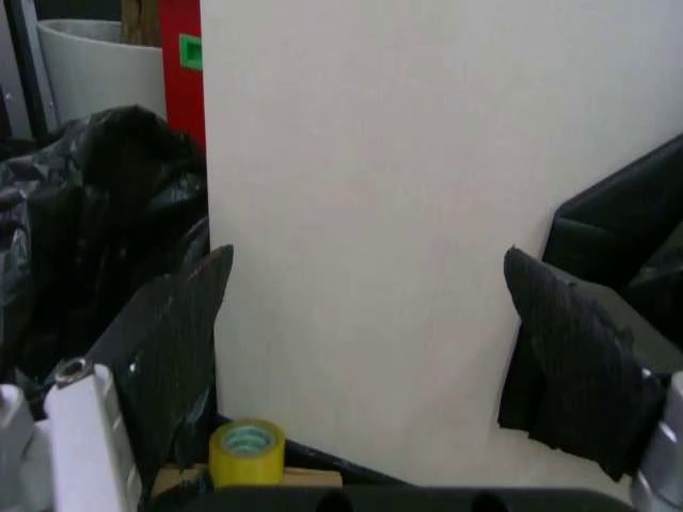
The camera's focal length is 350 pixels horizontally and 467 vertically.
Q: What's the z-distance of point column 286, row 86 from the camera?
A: Approximately 43.9 cm.
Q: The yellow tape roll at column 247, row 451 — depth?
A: Estimated at 55.3 cm.
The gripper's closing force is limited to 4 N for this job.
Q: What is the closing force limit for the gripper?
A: The closing force limit is 4 N.
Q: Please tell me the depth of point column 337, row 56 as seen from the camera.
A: Maybe 41.3 cm.
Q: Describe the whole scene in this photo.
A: A large, plain off-white surface fills the middle of the view, with two dark gripper fingers reaching in from the left and right. Crinkled black plastic covers the left side, with more black material on the right, and a yellow roll of tape sits near the bottom. A pale round container and a red strip with a green patch are visible at the upper left.
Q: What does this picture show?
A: It shows a gripper's two dark fingers in front of a blank off-white surface, with black plastic around it and a yellow roll of tape below.
